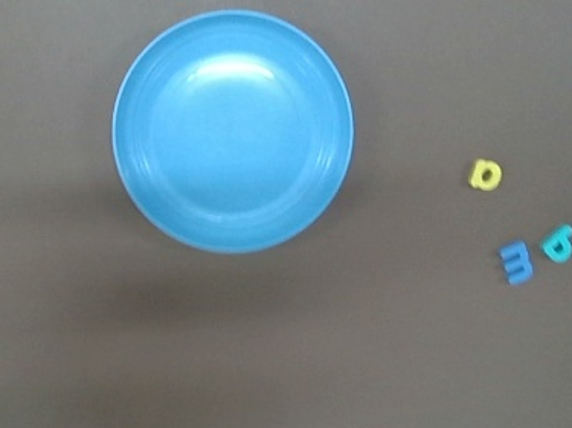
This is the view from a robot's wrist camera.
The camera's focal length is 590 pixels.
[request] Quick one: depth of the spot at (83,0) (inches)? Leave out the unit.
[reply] 18.2
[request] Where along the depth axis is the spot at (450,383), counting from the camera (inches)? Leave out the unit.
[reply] 23.4
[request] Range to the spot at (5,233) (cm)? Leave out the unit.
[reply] 49.3
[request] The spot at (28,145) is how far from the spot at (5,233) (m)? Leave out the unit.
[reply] 0.082
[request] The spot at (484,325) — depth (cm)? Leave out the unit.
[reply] 58.5
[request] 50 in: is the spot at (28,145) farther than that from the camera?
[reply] No
